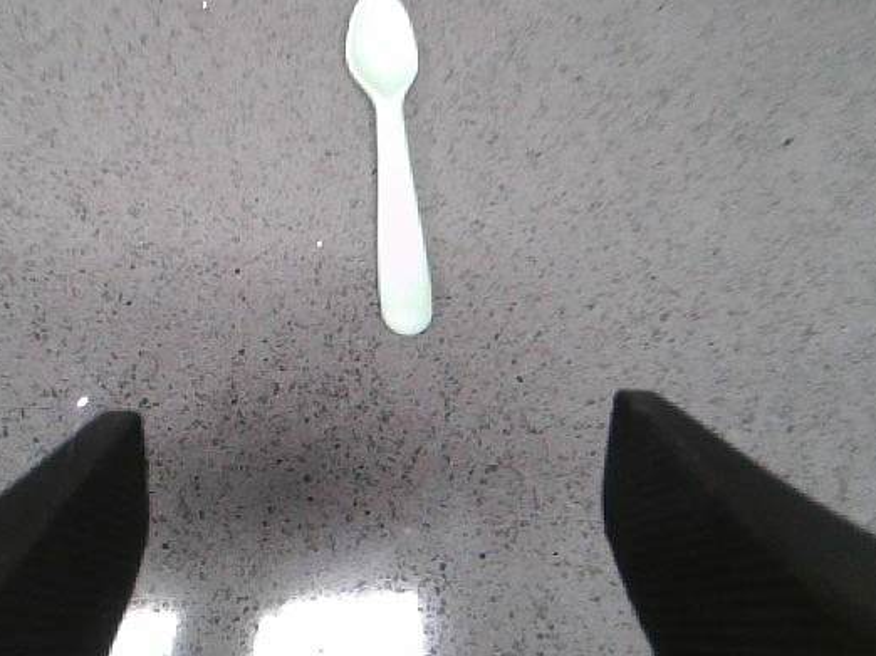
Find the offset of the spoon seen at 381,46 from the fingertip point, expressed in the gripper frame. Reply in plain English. Move the gripper 8 millimetres right, 19 millimetres up and 274 millimetres forward.
